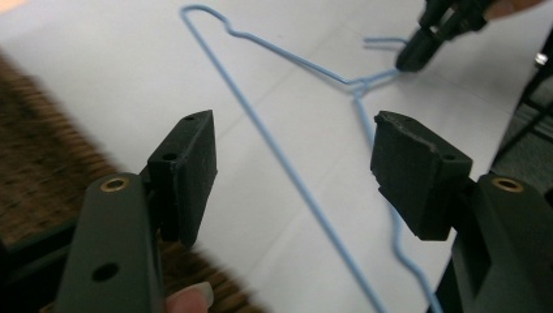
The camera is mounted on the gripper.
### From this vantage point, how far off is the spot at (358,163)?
Somewhere near 24.0 cm.

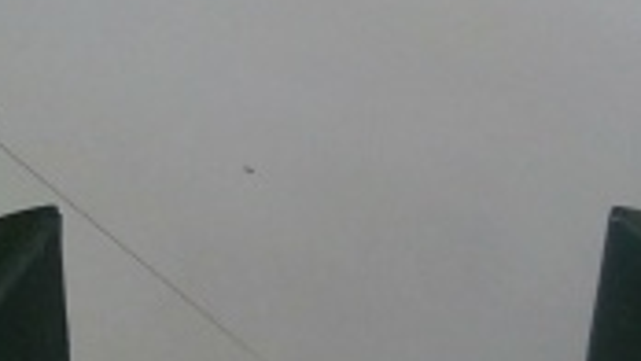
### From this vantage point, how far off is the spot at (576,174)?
Somewhere near 23.8 cm.

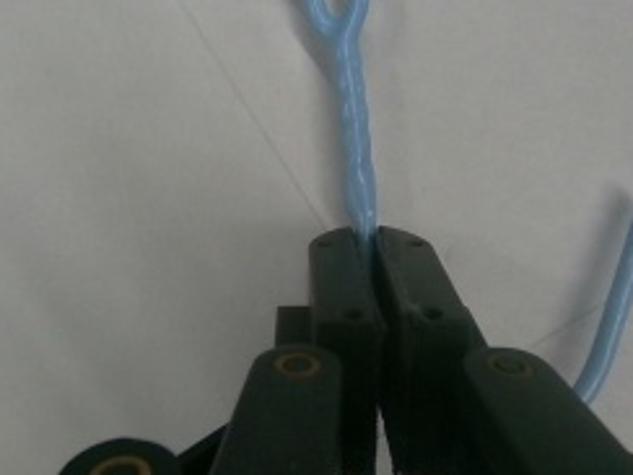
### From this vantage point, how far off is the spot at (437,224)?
Somewhere near 11.6 cm.

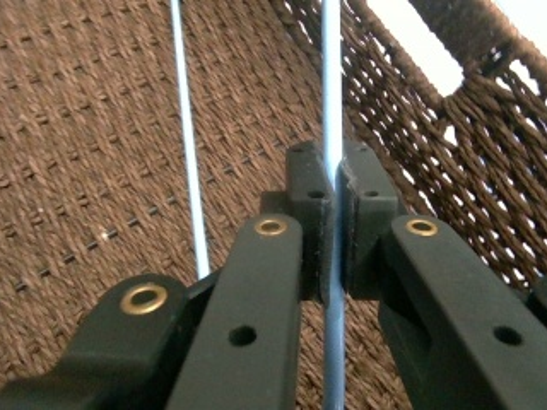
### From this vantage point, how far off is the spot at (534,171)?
Somewhere near 17.1 cm.

